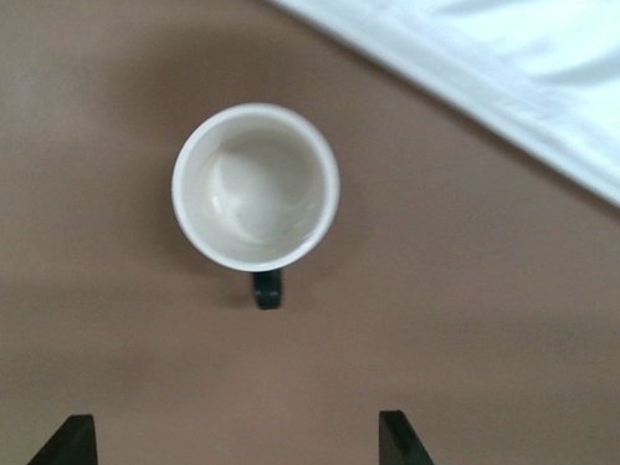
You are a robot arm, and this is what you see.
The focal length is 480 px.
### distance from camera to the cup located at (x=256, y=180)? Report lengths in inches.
Estimated at 13 inches.

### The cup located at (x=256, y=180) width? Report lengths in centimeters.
Probably around 9 centimeters.

